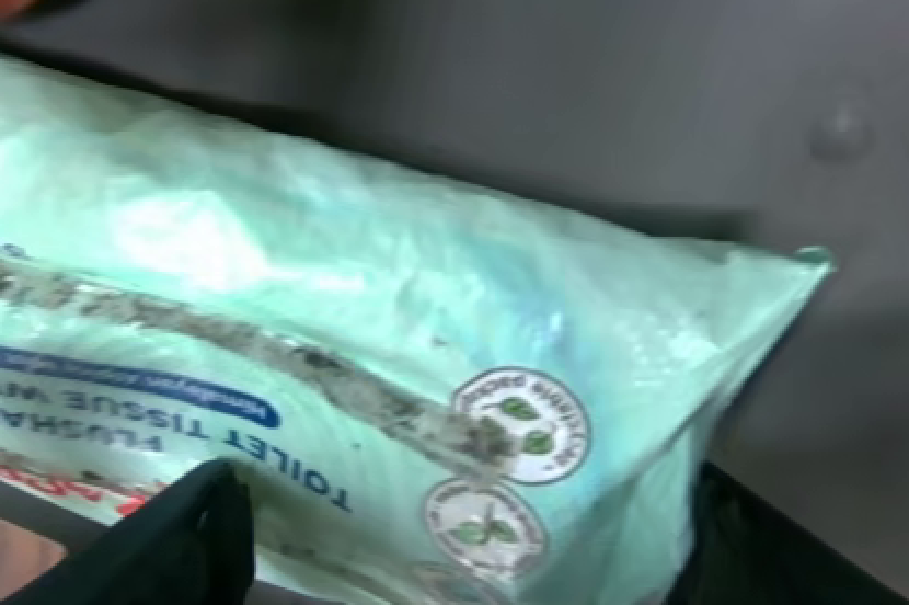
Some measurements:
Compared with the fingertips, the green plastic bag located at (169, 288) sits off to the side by 3.1 cm to the left.
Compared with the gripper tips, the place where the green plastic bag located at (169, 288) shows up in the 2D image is higher.
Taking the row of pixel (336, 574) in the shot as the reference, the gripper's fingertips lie above it.
